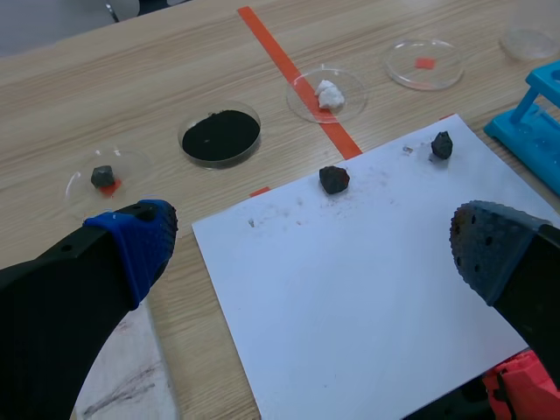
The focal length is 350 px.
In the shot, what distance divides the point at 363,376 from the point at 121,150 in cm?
33.0

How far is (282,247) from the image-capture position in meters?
0.304

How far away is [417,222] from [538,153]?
0.443ft

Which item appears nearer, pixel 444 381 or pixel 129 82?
pixel 444 381

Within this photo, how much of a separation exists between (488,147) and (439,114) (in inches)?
2.49

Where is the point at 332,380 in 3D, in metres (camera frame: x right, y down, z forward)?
(0.036, 0.118, 0.247)

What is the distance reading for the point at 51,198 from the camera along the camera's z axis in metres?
0.350

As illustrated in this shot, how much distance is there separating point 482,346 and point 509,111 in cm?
24.3

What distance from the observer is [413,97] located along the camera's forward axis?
1.292ft

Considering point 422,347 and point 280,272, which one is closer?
point 422,347

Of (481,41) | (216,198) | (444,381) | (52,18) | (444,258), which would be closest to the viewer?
(444,381)

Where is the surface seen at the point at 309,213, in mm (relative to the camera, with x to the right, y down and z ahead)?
(24, -2, 320)

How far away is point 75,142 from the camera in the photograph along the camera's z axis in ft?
1.282

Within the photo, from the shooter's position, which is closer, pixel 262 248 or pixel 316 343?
pixel 316 343

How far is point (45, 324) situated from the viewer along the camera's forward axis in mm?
66

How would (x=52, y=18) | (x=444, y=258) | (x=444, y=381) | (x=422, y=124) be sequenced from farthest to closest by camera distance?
(x=52, y=18)
(x=422, y=124)
(x=444, y=258)
(x=444, y=381)

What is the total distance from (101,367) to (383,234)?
0.807ft

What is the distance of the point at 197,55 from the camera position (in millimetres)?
460

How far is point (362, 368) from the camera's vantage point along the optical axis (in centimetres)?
25.0

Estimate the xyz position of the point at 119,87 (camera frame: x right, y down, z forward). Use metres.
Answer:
(-0.209, -0.165, 0.436)

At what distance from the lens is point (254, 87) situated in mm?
419

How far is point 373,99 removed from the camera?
1.299ft

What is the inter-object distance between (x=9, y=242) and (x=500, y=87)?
547 mm
